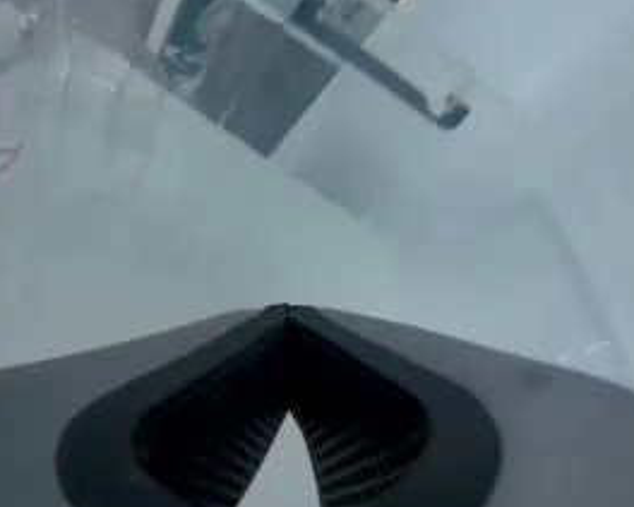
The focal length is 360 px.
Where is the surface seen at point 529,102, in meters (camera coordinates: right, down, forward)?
(0.318, -0.203, 0.464)

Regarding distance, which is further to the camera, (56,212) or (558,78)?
(558,78)

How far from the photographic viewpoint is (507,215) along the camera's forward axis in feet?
1.381

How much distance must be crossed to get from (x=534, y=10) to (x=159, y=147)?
523 mm

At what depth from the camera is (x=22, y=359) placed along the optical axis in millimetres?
235

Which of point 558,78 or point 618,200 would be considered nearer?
point 618,200

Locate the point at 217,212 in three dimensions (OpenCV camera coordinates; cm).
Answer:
(-11.3, -4.3, 40.3)

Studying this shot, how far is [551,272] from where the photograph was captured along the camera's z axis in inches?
14.03

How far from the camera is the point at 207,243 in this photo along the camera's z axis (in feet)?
1.242

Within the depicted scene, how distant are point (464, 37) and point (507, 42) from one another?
0.063m

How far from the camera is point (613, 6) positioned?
348 millimetres

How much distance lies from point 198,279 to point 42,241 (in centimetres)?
14.9

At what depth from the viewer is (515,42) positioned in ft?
1.368

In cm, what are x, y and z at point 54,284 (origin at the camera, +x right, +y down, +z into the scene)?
(-21.7, 3.8, 27.0)

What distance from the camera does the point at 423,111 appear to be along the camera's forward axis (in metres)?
0.306

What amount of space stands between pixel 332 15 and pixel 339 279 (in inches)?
12.42

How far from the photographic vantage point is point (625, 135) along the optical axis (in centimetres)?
32.0

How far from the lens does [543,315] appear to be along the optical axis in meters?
0.344

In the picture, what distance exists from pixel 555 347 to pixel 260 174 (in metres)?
0.381

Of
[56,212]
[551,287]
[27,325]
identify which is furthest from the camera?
[551,287]

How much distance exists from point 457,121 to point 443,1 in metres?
0.247

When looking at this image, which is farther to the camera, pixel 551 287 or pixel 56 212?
pixel 551 287

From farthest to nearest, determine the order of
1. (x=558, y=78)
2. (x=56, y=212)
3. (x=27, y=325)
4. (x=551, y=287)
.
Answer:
(x=558, y=78) → (x=551, y=287) → (x=56, y=212) → (x=27, y=325)
